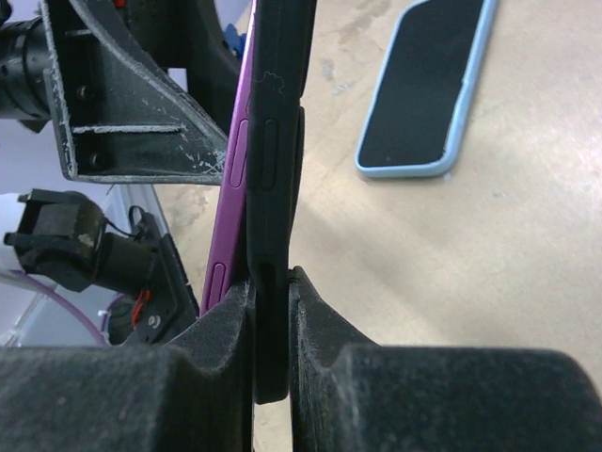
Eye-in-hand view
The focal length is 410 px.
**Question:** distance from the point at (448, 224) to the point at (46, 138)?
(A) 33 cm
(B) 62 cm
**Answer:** B

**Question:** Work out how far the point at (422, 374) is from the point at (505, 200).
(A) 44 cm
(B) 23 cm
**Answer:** B

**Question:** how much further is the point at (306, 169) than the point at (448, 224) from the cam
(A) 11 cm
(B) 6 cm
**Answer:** A

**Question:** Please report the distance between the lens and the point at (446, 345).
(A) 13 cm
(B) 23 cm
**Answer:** B

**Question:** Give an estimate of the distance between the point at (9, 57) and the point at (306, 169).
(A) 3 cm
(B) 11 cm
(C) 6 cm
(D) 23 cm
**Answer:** D

